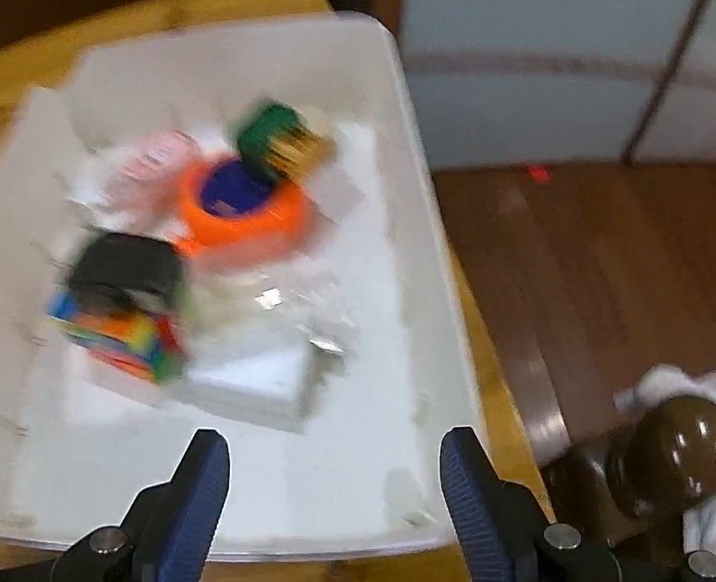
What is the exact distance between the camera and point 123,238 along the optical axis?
215mm

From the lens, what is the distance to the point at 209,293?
10.08 inches

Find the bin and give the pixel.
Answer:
(411, 192)

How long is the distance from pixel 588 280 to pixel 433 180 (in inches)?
17.79

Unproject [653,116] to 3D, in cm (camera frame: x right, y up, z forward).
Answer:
(82.1, 48.7, 116.4)

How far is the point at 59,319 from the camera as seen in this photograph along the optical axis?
8.68 inches

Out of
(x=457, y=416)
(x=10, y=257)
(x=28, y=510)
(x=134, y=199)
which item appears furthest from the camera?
(x=134, y=199)

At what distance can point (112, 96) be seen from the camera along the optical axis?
1.063 feet

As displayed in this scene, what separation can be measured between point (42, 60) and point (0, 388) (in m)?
0.42

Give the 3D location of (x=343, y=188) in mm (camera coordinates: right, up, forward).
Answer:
(-9, 69, 335)

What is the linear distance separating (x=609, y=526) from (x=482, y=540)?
42.9 cm

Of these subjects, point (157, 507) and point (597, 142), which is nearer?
point (157, 507)

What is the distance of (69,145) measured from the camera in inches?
12.70

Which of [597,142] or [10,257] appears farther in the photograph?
[597,142]

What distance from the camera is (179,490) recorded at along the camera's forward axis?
0.290ft

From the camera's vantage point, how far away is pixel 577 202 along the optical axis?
4.027 ft

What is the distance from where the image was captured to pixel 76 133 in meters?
0.33

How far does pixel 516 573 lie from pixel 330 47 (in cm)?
33.3
